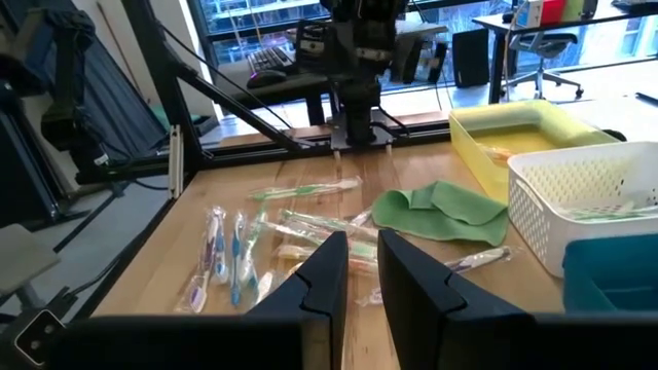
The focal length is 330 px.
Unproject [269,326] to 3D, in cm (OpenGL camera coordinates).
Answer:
(-0.7, -1.5, -3.4)

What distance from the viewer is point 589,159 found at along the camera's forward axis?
42.8 centimetres

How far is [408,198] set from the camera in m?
0.500

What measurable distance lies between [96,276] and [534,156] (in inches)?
23.76

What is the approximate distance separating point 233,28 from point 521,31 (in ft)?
8.893

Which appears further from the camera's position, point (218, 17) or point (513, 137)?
point (218, 17)

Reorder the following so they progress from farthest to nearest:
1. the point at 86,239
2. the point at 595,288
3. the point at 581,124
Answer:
the point at 86,239
the point at 581,124
the point at 595,288

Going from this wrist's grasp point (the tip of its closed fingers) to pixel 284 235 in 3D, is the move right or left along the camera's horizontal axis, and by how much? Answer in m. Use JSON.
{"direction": "left", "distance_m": 0.086}

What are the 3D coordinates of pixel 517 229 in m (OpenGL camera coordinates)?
(0.238, -0.059, -0.433)

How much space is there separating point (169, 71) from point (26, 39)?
0.257 metres

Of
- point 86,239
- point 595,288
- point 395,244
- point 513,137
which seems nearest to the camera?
point 395,244

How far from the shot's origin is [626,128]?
233.3 centimetres

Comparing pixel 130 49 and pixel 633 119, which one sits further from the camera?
pixel 130 49

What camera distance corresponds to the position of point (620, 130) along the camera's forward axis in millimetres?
2327

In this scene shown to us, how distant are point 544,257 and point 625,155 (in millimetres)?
194

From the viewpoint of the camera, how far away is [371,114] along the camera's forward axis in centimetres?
70.6

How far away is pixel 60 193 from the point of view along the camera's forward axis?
8.468 ft

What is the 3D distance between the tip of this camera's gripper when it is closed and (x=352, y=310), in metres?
0.279

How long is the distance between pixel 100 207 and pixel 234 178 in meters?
2.408

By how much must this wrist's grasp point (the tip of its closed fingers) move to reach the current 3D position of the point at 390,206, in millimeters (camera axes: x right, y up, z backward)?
(71, -13, -391)

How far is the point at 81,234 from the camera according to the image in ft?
7.299

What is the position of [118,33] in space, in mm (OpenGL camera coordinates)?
(-1872, 1306, -2843)

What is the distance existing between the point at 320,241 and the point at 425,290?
40.2 centimetres

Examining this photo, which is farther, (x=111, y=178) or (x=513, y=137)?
(x=111, y=178)

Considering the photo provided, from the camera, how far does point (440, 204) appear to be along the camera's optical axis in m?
0.485

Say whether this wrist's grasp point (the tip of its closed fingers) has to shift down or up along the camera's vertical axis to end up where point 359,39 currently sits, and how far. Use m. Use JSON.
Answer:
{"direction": "up", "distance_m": 0.193}

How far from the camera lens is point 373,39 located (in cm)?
40.0
